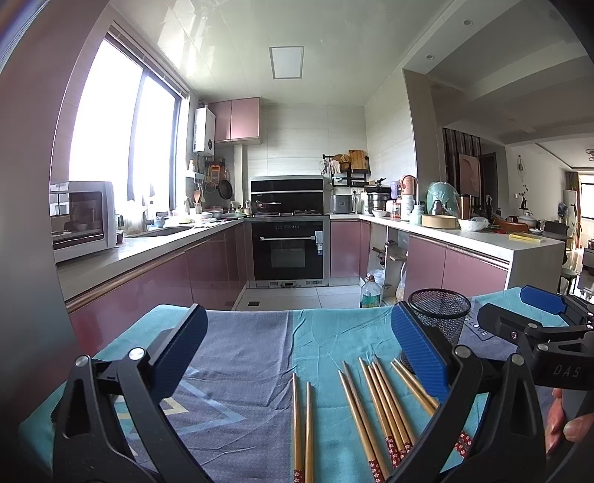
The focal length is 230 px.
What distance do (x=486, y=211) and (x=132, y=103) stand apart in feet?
12.18

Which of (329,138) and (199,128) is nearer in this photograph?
(199,128)

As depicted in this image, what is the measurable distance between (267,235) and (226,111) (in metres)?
1.67

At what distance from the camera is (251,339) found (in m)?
0.33

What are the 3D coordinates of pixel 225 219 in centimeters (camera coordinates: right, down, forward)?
(-71.4, -20.5, 213.6)

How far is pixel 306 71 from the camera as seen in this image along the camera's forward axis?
6.142 ft

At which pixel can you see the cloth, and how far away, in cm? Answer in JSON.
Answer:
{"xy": [241, 357], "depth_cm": 28.6}

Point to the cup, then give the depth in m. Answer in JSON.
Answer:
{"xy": [440, 316], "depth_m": 0.211}

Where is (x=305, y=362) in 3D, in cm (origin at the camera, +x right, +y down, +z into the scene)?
(1.0, 16.6, 28.0)

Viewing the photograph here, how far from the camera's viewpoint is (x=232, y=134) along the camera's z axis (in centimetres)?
251.9

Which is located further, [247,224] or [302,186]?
[302,186]

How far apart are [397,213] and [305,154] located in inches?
59.71

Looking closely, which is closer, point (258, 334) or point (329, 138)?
point (258, 334)

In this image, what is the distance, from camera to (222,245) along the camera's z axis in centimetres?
164.4

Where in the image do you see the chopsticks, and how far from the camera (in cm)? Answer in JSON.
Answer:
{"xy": [375, 405], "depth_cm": 19.3}

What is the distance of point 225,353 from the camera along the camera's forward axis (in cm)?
29.1

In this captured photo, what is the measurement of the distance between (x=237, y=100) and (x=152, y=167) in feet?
4.78

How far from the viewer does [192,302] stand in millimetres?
1034

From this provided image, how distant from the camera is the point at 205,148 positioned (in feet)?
7.42

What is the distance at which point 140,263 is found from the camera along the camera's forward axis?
61.7 cm
